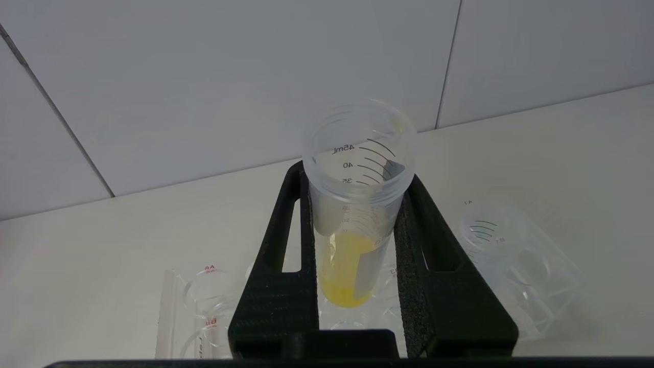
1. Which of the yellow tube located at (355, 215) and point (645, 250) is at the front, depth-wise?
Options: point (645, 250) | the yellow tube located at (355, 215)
the yellow tube located at (355, 215)
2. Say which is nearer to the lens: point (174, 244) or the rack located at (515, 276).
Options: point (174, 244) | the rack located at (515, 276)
the rack located at (515, 276)
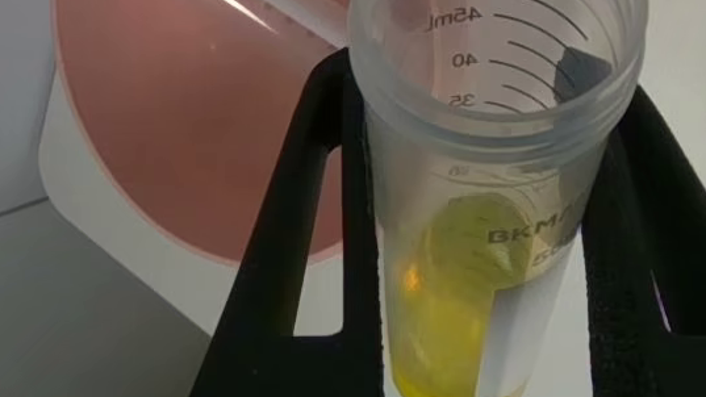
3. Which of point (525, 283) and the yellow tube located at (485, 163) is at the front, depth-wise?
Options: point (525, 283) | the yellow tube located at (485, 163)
the yellow tube located at (485, 163)
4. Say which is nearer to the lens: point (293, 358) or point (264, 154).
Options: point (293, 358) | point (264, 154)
point (293, 358)
